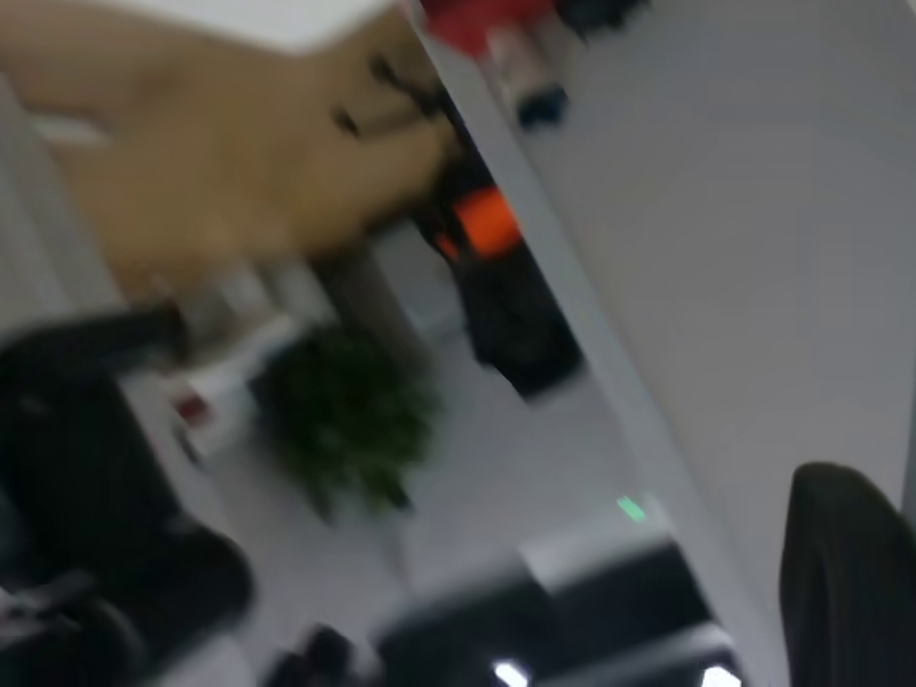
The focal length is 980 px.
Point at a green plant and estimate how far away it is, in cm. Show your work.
Position in the image: (346, 413)
Edges: (293, 346), (408, 499)
Apparent size = √((408 − 293)² + (499 − 346)²) = 191 px
Real size ≈ 89.8 cm
Depth = focal length × real size ÷ apparent size = 980 × 89.8 ÷ 191 = 460.8 cm
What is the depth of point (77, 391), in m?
0.471
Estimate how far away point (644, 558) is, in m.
4.255
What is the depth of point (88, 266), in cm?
196.9
